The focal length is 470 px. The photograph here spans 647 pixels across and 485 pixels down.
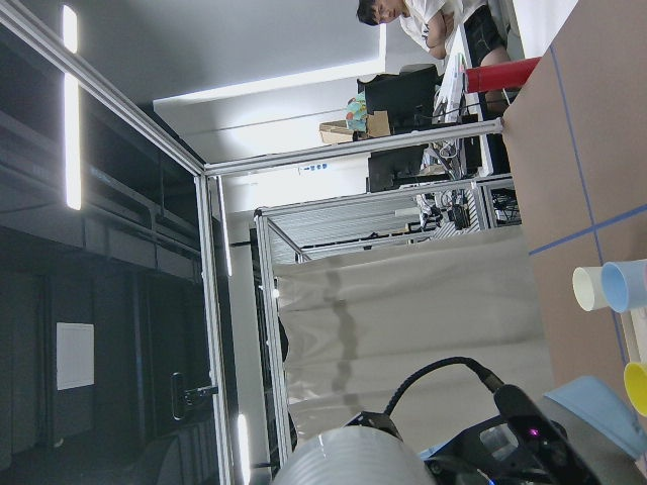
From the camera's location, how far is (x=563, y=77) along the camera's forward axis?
951 millimetres

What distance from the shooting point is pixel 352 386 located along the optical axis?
186.1 centimetres

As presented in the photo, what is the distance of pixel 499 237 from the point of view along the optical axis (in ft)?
6.141

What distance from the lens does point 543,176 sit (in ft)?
3.682

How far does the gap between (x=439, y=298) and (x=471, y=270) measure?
0.172 m

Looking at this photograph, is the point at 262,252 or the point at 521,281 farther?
the point at 262,252

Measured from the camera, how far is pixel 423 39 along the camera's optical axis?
286.5 centimetres

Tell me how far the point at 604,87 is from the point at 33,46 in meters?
0.963

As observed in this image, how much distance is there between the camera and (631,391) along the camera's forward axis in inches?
27.64

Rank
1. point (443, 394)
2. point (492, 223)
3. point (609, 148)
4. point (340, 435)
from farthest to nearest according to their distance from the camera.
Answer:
1. point (492, 223)
2. point (443, 394)
3. point (609, 148)
4. point (340, 435)

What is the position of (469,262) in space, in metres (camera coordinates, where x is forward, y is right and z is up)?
(1.873, 0.580, -0.085)

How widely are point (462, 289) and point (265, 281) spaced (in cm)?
80.8

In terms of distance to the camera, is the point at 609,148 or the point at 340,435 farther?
the point at 609,148

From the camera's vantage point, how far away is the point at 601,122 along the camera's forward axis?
2.734 feet

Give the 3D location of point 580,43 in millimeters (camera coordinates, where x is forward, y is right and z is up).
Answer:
(861, 473, 365)

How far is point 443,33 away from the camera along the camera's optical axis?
2652 mm

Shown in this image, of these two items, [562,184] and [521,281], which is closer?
[562,184]

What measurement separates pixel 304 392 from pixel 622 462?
163.3cm

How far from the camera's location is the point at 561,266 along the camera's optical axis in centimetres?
109.5

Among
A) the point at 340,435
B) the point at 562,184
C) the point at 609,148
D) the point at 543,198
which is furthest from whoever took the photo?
the point at 543,198

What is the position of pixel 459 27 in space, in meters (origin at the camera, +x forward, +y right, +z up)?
(2.188, 0.631, 1.000)

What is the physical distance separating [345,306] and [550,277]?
2.972 ft

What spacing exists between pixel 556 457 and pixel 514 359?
165.6 centimetres
